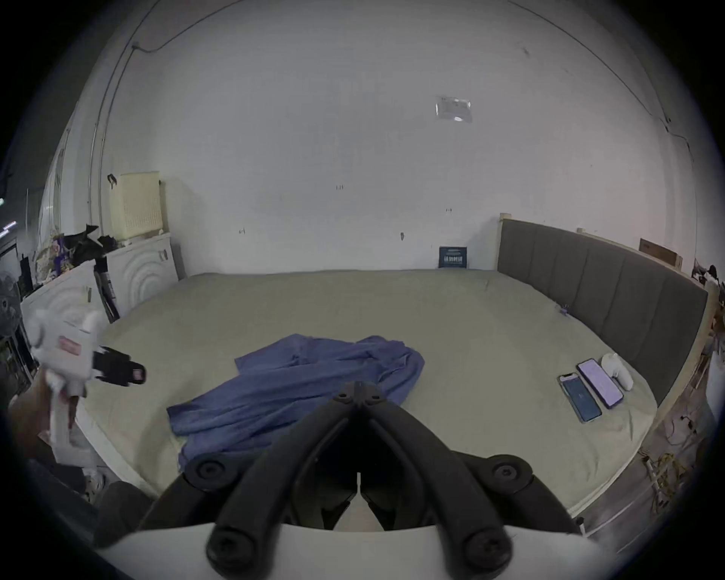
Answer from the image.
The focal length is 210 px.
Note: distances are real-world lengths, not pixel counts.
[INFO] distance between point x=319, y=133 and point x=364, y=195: 44.3 cm
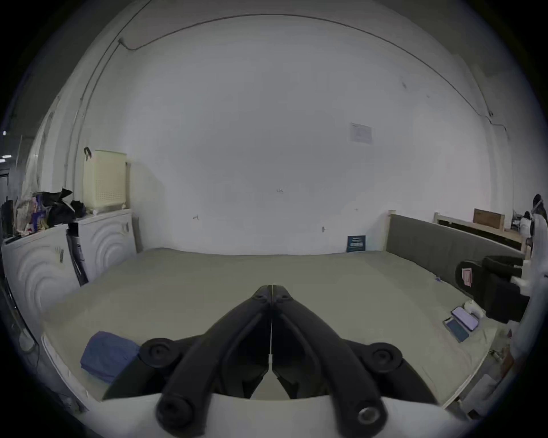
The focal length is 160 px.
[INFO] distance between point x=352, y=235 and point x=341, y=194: 34.2 cm
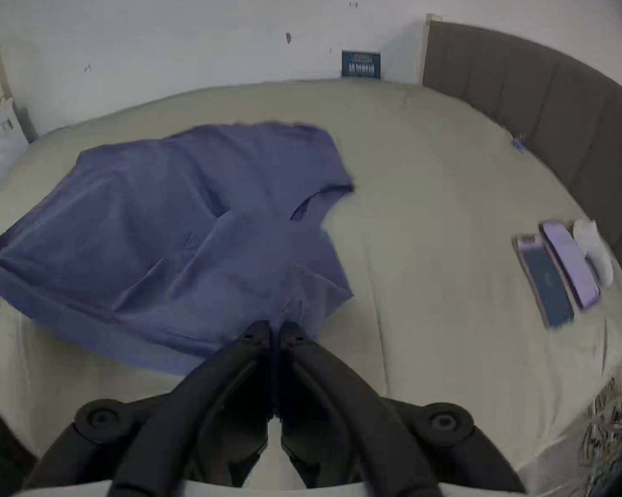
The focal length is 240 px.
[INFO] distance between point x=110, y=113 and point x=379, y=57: 125.6 cm
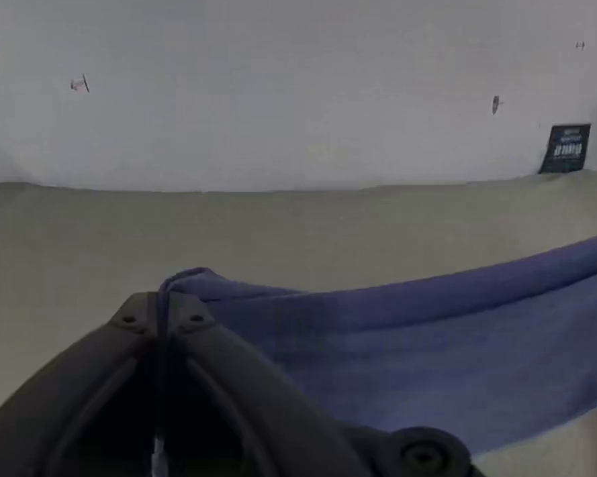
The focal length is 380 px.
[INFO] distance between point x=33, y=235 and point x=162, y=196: 30.6 cm
